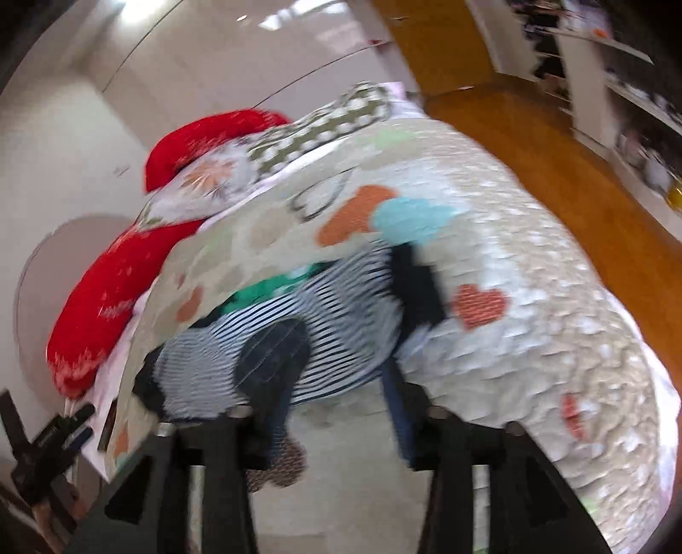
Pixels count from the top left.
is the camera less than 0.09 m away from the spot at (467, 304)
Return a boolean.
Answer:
False
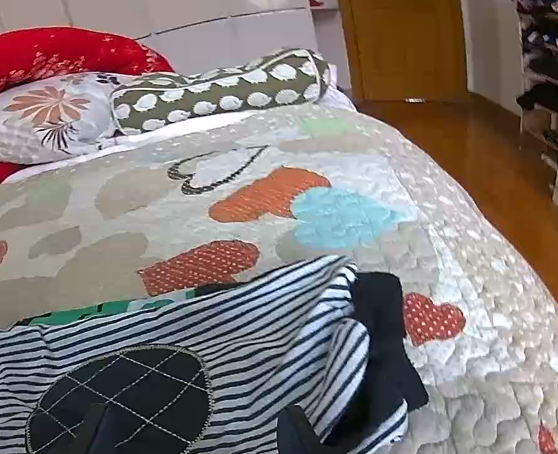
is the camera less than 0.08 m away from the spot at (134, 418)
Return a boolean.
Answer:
False
